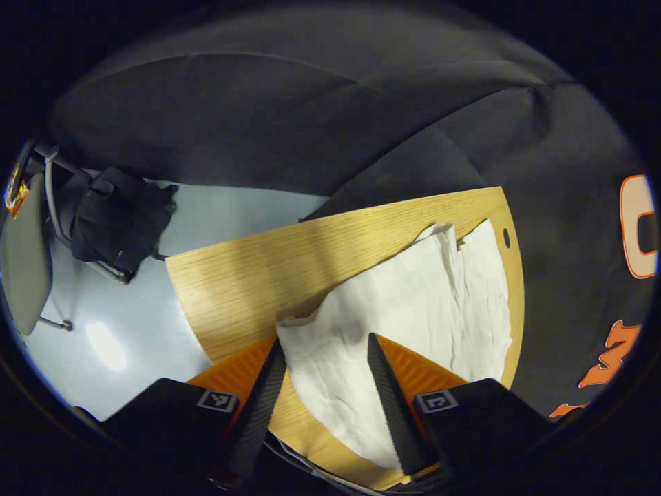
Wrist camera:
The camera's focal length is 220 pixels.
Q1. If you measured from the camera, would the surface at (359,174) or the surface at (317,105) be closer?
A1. surface at (317,105)

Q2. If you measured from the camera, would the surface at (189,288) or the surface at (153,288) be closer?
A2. surface at (189,288)

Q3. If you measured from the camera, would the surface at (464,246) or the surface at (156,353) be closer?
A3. surface at (464,246)

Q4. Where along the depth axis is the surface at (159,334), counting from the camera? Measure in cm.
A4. 70.4

